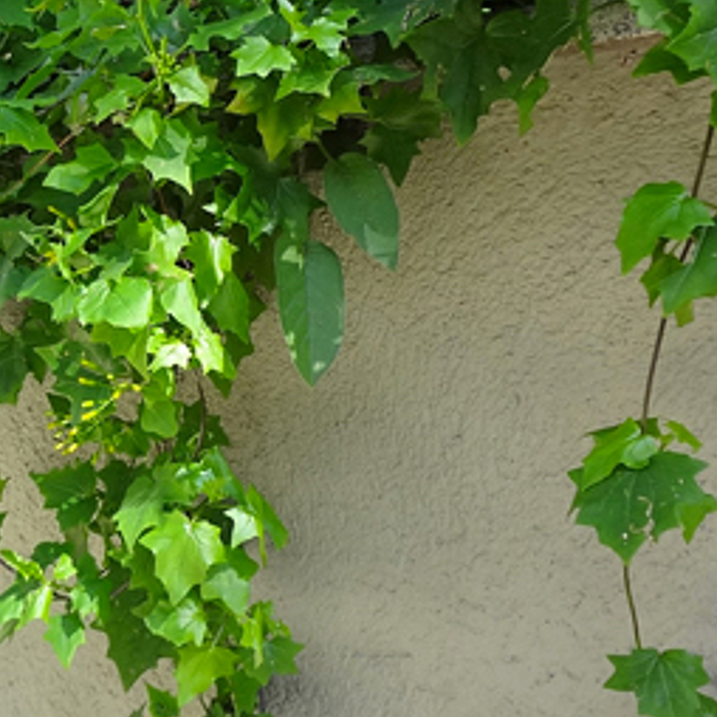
The object referred to as the green ivy leaf at (309, 303) is roughly 0.10 m long.
The real-world width of the green ivy leaf at (309, 303) is close to 0.05 m.
